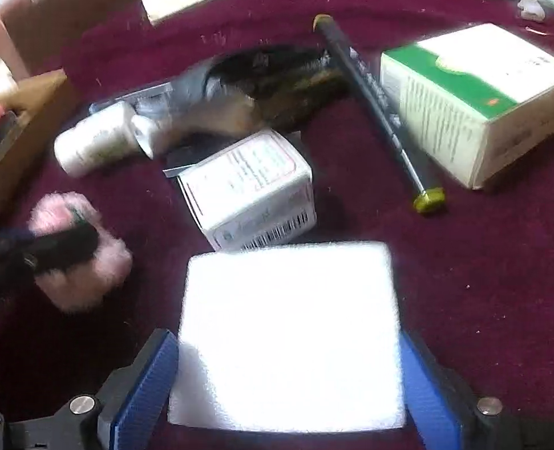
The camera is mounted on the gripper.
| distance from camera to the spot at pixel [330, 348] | 0.12 m |
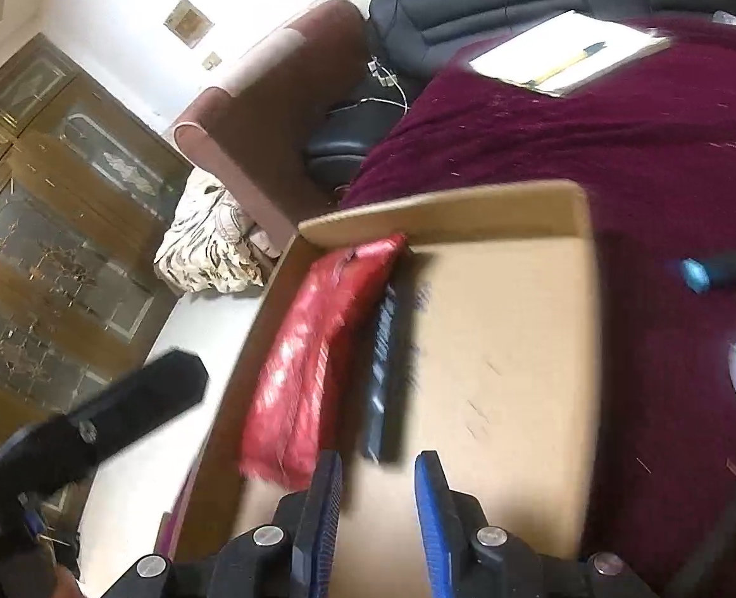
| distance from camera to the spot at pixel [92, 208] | 2.30 m |
